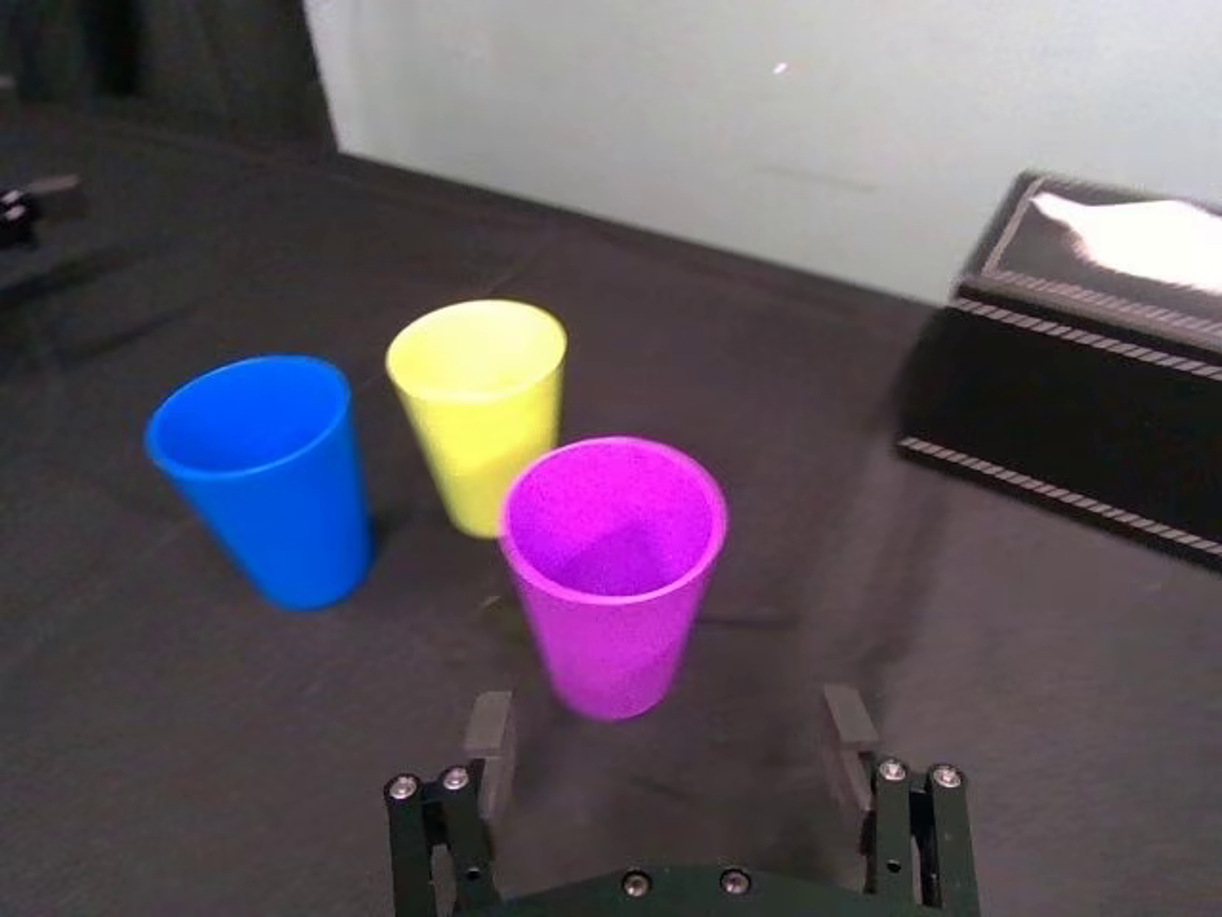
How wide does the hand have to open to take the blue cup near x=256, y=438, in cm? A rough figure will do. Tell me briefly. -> Probably around 6cm.
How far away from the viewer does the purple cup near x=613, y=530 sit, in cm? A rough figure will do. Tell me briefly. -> That's 26cm.
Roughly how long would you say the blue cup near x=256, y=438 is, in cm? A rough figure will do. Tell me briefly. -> Approximately 9cm.
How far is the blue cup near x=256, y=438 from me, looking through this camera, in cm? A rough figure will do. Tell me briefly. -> The blue cup near x=256, y=438 sits about 28cm away.
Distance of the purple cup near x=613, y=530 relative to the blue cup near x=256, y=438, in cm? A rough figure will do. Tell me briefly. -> Looks like 14cm.
